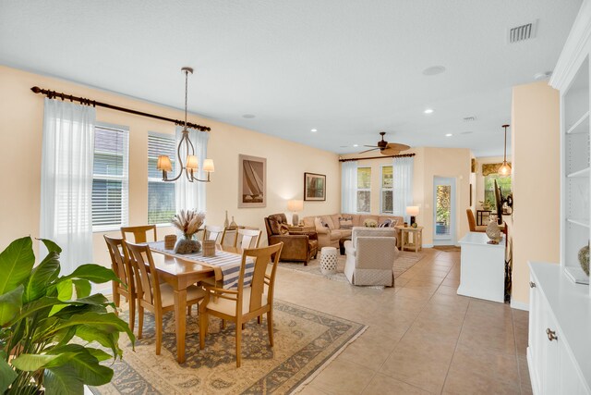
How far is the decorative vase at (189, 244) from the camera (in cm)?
302.0
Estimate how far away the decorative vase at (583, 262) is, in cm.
174.3
